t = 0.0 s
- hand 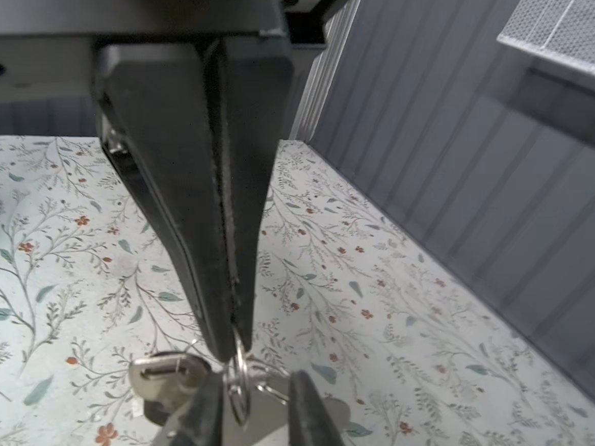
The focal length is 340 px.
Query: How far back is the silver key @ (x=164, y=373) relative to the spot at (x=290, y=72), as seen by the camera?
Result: 21 millimeters
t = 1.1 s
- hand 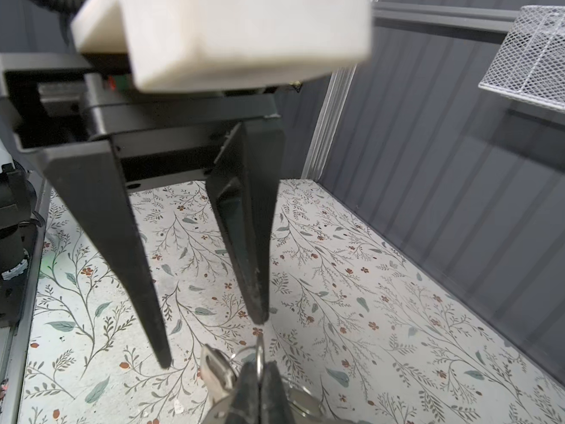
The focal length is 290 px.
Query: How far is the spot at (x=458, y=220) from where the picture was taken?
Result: 649 millimeters
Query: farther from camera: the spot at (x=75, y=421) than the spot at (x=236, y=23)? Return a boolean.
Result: true
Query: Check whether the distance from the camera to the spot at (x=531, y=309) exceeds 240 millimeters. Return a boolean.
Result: true
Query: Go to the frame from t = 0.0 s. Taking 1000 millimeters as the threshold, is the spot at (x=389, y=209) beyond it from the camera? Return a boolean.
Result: false
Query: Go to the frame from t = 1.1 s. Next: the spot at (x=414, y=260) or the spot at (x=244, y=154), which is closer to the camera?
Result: the spot at (x=244, y=154)
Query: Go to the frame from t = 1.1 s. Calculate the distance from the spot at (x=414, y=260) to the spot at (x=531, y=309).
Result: 230 millimeters
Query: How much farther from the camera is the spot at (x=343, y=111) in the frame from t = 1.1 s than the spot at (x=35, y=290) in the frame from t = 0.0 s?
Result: 545 millimeters
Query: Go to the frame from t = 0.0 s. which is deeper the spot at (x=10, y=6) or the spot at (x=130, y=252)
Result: the spot at (x=130, y=252)
